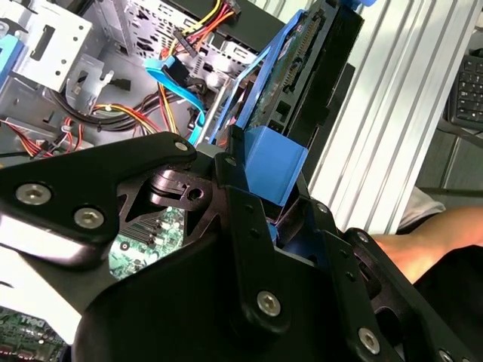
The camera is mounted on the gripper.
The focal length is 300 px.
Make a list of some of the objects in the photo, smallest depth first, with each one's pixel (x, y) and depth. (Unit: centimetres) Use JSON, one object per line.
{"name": "green circuit board", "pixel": [290, 60], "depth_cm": 14.1}
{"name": "green circuit board", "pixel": [23, 337], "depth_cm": 35.0}
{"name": "black computer keyboard", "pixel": [466, 106], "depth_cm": 63.5}

